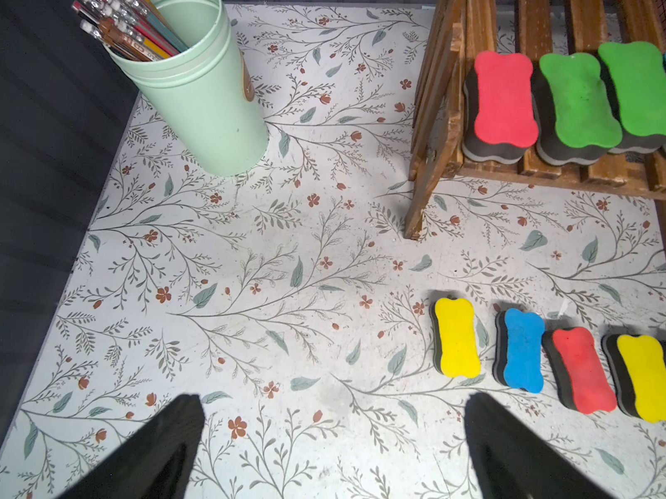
Question: whats closer to the camera the spot at pixel 467,160 or the spot at pixel 272,330
Answer in a sentence.
Answer: It's the spot at pixel 467,160.

Question: Which lies at the greater depth: the spot at pixel 416,66 or the spot at pixel 1,362? Answer in a sentence.
Answer: My answer is the spot at pixel 416,66.

Question: what is distance of the spot at pixel 628,183 to the camera
Roughly is fine. Tell me briefly.
Answer: Depth: 19 centimeters.

Question: Quick one: depth of the spot at pixel 479,456? Roughly is fine. Tell me briefly.
Answer: Looks like 9 centimeters.

Question: Give the depth of the spot at pixel 532,394 relative to the camera. Roughly is fine. Tell me briefly.
Answer: 28 centimeters.

Question: Distance of the spot at pixel 467,160 relative to the spot at pixel 416,66? Roughly is fine. Tell me briefly.
Answer: Roughly 29 centimeters.

